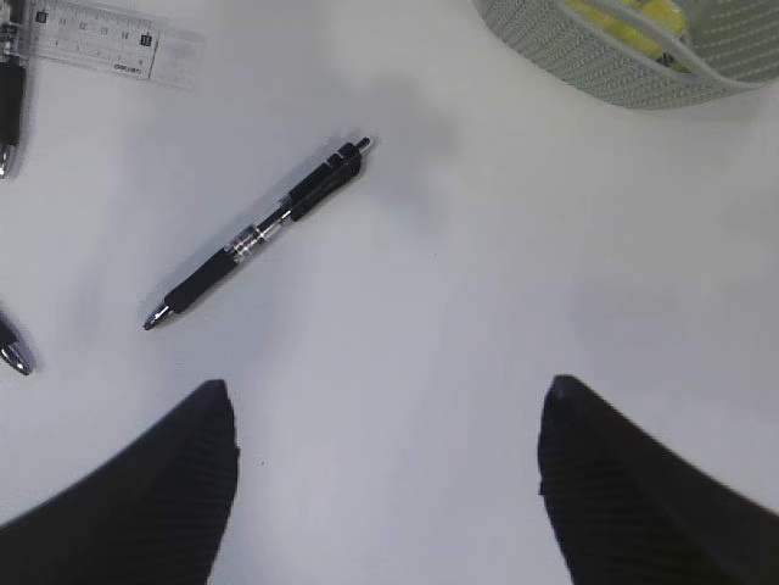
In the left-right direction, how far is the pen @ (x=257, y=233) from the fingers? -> left by 2.4 in
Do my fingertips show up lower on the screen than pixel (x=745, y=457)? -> no
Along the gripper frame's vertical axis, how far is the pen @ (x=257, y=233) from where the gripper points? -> down by 1.4 in
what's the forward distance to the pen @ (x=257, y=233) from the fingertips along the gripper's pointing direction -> around 7.3 in
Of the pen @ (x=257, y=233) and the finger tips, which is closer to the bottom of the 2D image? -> the finger tips
